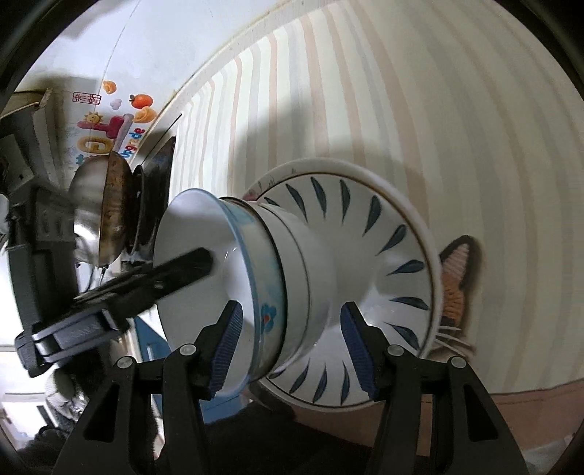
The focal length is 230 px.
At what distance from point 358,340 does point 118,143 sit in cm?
78.6

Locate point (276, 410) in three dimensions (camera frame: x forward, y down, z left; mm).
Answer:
(236, 207, 19)

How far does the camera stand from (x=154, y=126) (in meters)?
0.456

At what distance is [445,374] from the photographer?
61 millimetres

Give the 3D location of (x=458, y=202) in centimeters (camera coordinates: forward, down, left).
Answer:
(13.0, -3.3, -12.2)

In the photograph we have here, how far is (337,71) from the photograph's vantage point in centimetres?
18.5

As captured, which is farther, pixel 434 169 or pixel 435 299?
pixel 434 169

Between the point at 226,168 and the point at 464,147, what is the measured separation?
0.285m

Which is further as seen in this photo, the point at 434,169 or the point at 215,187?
the point at 215,187

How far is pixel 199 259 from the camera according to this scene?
13.7cm

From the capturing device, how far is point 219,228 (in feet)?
0.486

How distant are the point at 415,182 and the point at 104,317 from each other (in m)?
0.215

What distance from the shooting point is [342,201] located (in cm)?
13.1

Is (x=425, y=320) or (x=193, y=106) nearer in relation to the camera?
(x=425, y=320)

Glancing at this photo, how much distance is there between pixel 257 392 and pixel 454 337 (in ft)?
0.801

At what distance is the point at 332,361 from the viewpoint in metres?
0.163

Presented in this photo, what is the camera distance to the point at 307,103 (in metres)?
0.211

